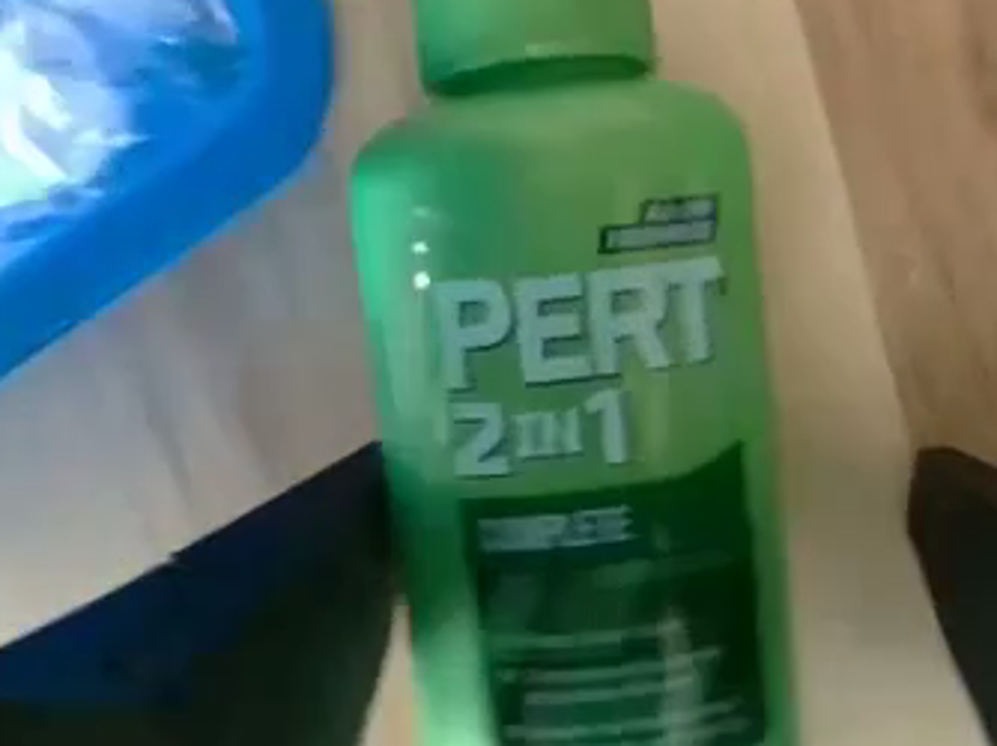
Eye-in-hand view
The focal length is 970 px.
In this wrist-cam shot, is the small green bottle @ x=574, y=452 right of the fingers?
no
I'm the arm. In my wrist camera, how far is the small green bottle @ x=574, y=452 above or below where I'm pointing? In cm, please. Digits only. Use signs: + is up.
1.9
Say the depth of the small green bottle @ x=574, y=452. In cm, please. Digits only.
8.0
